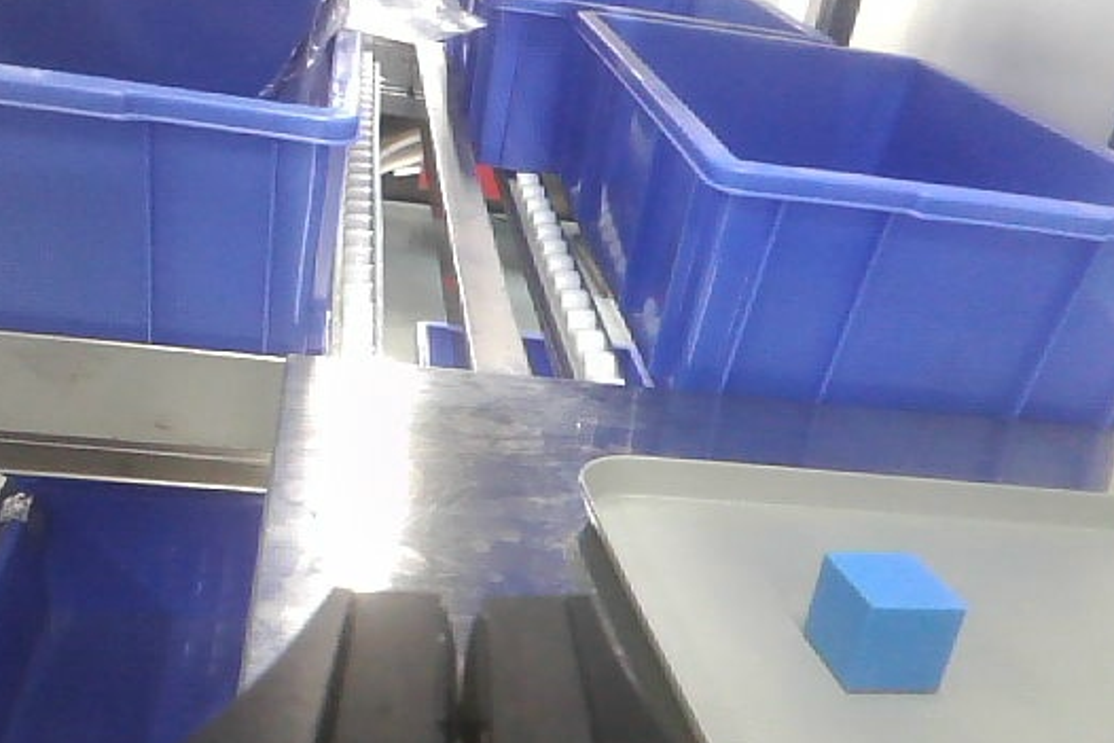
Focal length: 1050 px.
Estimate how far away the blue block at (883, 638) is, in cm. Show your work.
True size ≈ 4.8 cm
Endpoints: (882, 692), (887, 552)
Size in the image = sqrt((887 - 882)^2 + (692 - 552)^2) = 140 px
Depth = focal length * true size / size in the image = 1050 * 4.8 / 140 = 36.0 cm
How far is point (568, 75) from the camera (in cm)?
96.2
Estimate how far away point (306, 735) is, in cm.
8.4
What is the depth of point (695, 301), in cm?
61.8
